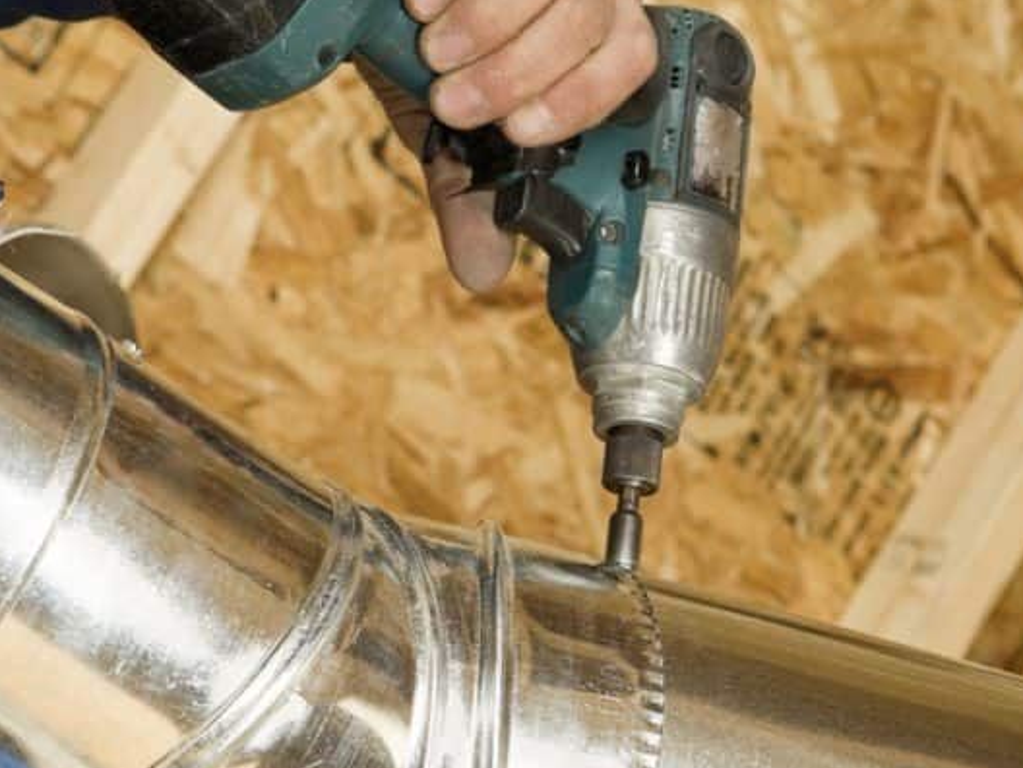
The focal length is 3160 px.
more distant: the drill bit at x=630, y=489 or the duct seam at x=10, y=594: drill bit
